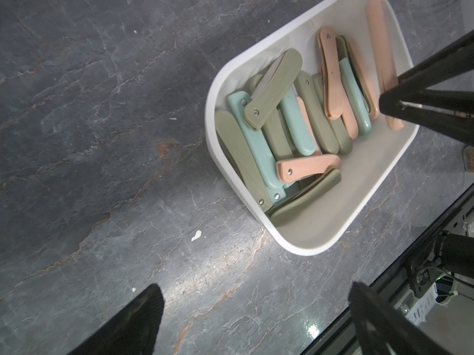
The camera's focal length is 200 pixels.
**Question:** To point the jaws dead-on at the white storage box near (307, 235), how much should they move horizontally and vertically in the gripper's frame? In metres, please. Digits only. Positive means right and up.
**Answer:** [0.050, -0.041]

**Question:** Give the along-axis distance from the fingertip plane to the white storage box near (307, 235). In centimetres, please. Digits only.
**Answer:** 8.2

